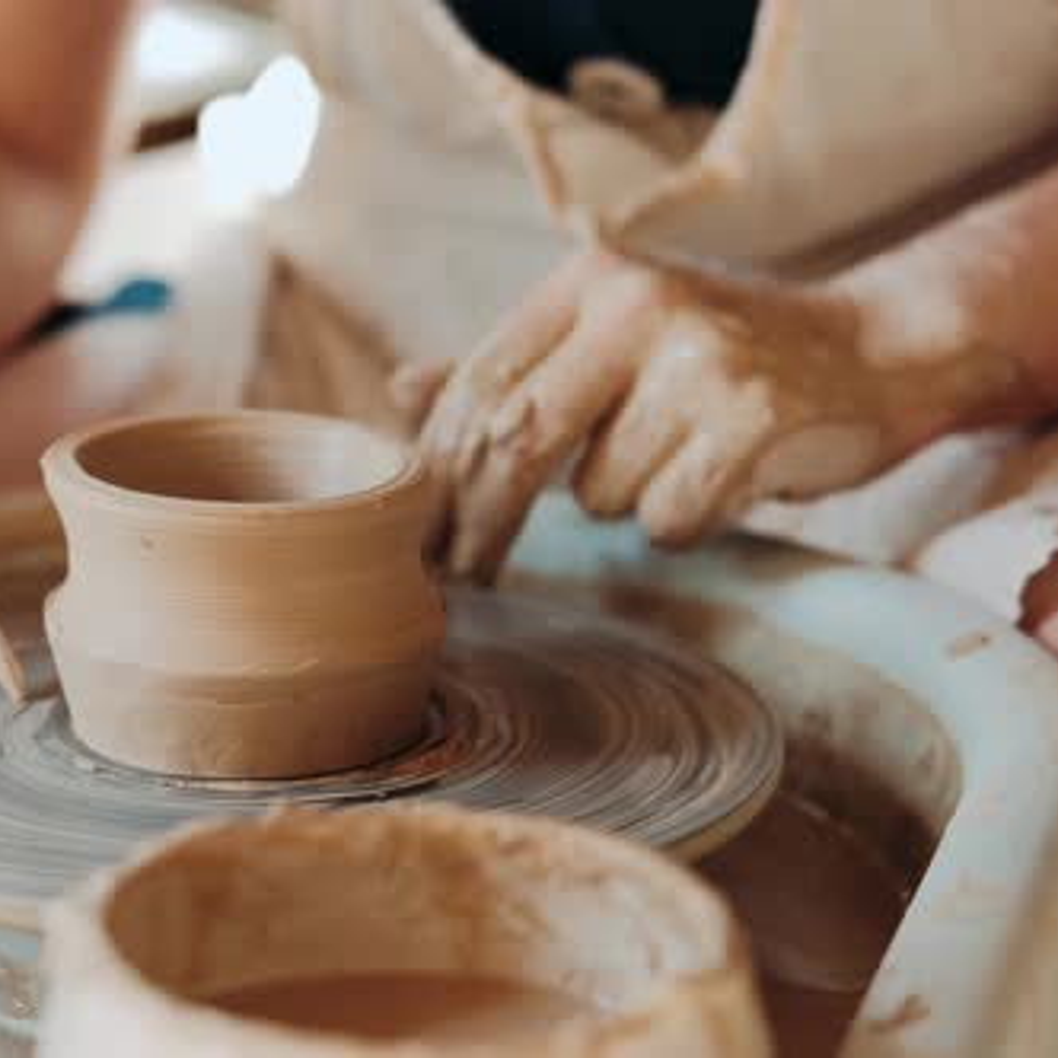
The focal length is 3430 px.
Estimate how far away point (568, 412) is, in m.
1.067
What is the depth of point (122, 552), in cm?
92.2
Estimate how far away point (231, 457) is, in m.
0.999
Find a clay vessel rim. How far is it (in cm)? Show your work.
Location: (482, 830)
Opposite edges: (43, 925), (731, 913)
Size in pixels = √((731 - 43)² + (925 - 913)²) = 688 px
Physical size ≈ 14.5 cm
Depth = focal length × physical size / size in pixels = 3430 × 14.5 / 688 = 72.3 cm
